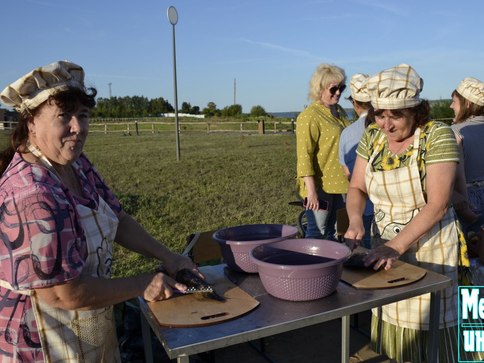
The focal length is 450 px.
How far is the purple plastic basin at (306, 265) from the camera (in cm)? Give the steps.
Edge pixels: (249, 254), (350, 253)
Physical span ≈ 36.6 cm
Span in pixels = √((350 - 249)² + (254 - 253)²) = 101 px
Distance = focal length × physical span / span in pixels = 450 × 36.6 / 101 = 163.1 cm
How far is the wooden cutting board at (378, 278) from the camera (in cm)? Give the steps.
Edge pixels: (340, 279), (427, 271)
Physical span ≈ 36.1 cm
Span in pixels = √((427 - 340)² + (279 - 271)²) = 87 px
Distance = focal length × physical span / span in pixels = 450 × 36.1 / 87 = 186.7 cm
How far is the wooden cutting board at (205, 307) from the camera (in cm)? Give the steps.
Edge pixels: (153, 315), (225, 266)
Physical span ≈ 30.5 cm
Span in pixels = √((225 - 153)² + (315 - 266)²) = 87 px
Distance = focal length × physical span / span in pixels = 450 × 30.5 / 87 = 157.8 cm
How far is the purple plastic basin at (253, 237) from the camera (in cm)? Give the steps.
Edge pixels: (212, 237), (298, 231)
Physical span ≈ 37.9 cm
Span in pixels = √((298 - 212)² + (237 - 231)²) = 86 px
Distance = focal length × physical span / span in pixels = 450 × 37.9 / 86 = 198.3 cm
